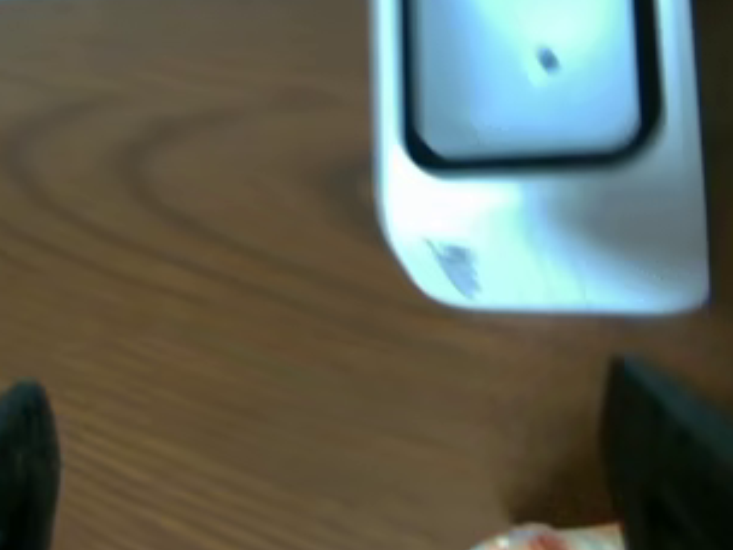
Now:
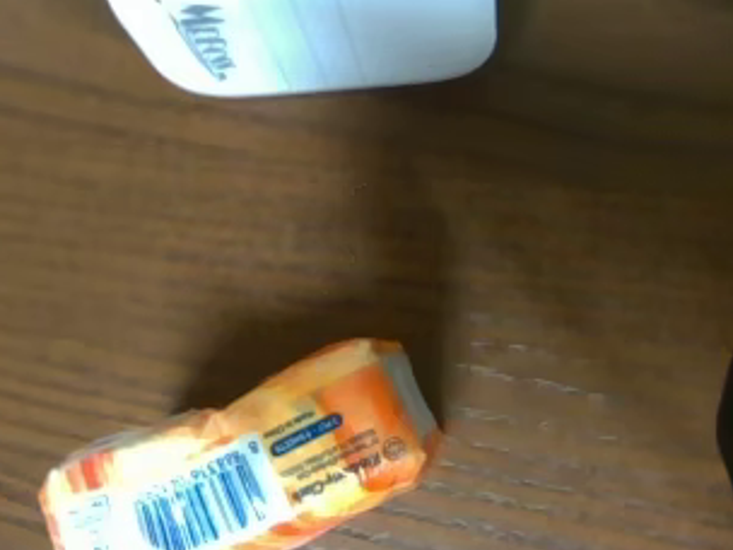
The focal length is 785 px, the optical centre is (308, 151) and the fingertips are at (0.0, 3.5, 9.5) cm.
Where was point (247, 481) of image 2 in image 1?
out of view
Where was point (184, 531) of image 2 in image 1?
out of view
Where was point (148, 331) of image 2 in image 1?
[395, 499]
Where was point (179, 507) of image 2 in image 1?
out of view
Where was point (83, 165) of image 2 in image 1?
[345, 351]
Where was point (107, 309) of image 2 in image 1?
[359, 473]
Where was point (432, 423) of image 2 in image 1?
out of view
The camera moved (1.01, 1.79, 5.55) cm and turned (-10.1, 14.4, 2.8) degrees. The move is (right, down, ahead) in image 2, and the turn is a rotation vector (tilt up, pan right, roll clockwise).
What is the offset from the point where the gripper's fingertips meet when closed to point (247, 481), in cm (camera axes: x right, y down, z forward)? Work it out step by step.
Same point in image 1: out of view, so can't triangulate
Depth by eye ≈ 15.1 cm
Right of the camera = (x - centre x) × depth / focal length = (247 - 308) × 15.1 / 785 = -1.2 cm
Down from the camera = (y - centre y) × depth / focal length = (481 - 151) × 15.1 / 785 = 6.3 cm
From the fingertips = (right, down, depth) - fingertips = (-1.2, 6.3, 15.1) - (0.0, 3.5, 9.5) = (-1.2, 2.8, 5.6) cm
Is that point where the fingertips would close? no
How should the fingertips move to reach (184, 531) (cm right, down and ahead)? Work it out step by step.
Same point in image 1: out of view, so can't triangulate
Depth by eye ≈ 15.0 cm
Right of the camera = (x - centre x) × depth / focal length = (184 - 308) × 15.0 / 785 = -2.4 cm
Down from the camera = (y - centre y) × depth / focal length = (531 - 151) × 15.0 / 785 = 7.3 cm
From the fingertips = (right, down, depth) - fingertips = (-2.4, 7.3, 15.0) - (0.0, 3.5, 9.5) = (-2.4, 3.8, 5.5) cm
Is that point where the fingertips would close? no
